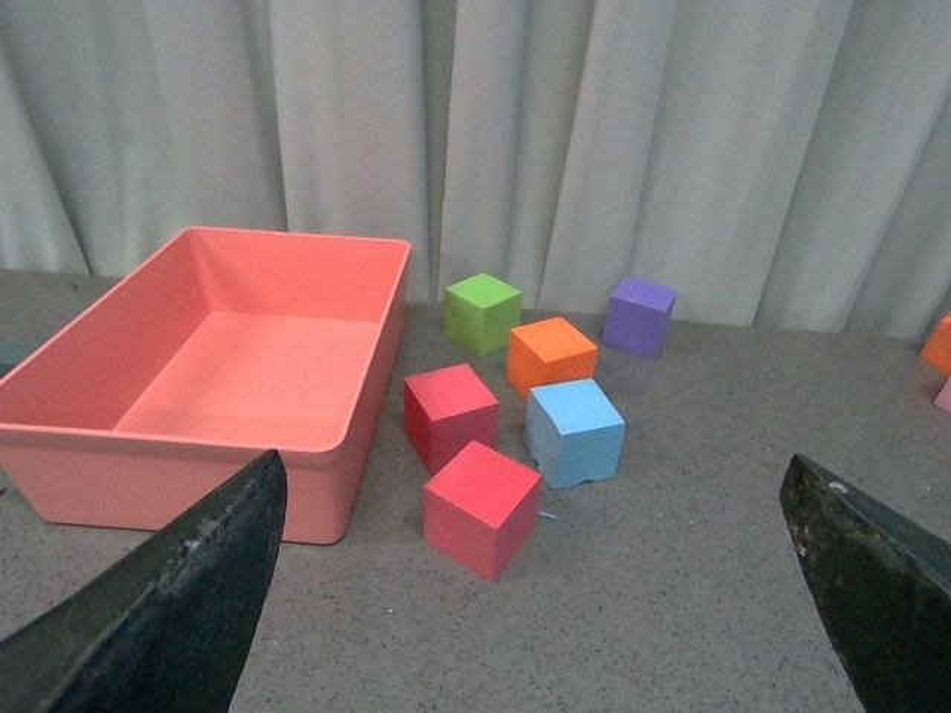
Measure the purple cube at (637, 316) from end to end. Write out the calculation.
Physical size ≈ 7.9 cm
Edge pixels: (627, 350), (648, 282)
Size in pixels = √((648 - 627)² + (350 - 282)²) = 71 px
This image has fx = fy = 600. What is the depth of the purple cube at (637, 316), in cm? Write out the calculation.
Depth = focal length × physical size / size in pixels = 600 × 7.9 / 71 = 66.8 cm
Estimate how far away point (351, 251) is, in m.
0.634
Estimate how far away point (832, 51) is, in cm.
55.6
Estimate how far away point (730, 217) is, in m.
0.644
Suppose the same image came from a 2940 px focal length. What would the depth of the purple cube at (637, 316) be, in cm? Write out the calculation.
Depth = focal length × physical size / size in pixels = 2940 × 7.9 / 71 = 327.1 cm
